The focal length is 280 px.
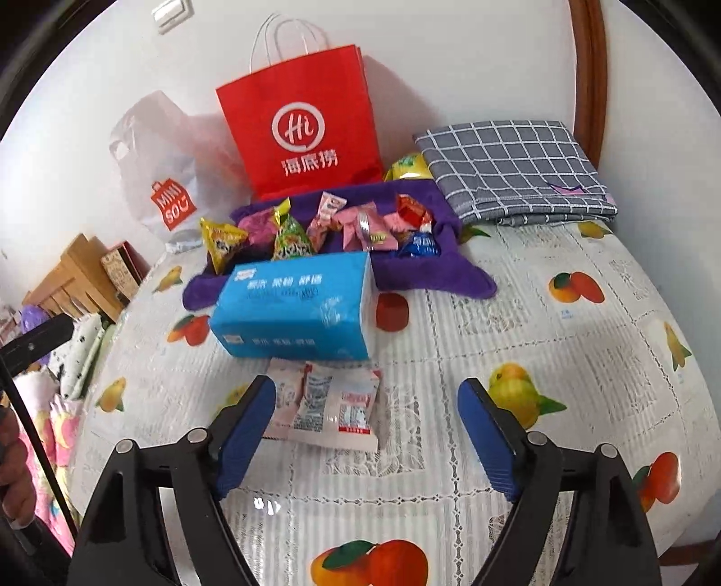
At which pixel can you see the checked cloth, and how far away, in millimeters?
(514, 167), 383 millimeters

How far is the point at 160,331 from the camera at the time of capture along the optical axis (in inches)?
13.01

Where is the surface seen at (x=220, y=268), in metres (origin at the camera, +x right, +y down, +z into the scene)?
(-0.205, -0.054, 0.351)

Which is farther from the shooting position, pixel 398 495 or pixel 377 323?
pixel 377 323

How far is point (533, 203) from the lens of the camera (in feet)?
1.089

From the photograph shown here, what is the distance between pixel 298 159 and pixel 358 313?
1.060 feet

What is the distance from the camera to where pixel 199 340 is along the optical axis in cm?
30.5

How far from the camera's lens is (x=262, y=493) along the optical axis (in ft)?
0.579

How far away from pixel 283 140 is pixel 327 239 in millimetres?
186

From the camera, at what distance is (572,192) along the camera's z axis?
341mm

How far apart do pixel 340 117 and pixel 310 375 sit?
0.362m

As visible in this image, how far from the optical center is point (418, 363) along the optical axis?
0.241 metres

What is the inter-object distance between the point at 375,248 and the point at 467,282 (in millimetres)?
113

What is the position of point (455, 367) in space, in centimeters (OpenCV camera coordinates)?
(7.8, 5.3, 23.1)

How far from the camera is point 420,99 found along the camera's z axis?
40.6 centimetres

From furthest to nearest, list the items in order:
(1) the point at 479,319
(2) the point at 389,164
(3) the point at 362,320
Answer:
1. (2) the point at 389,164
2. (1) the point at 479,319
3. (3) the point at 362,320

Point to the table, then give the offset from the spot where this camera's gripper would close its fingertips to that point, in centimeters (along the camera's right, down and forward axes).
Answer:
[518,316], offset (15.3, -2.7, 12.2)

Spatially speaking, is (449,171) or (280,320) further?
(449,171)

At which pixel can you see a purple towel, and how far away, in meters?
[451, 275], 0.275 meters

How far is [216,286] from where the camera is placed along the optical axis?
0.325m
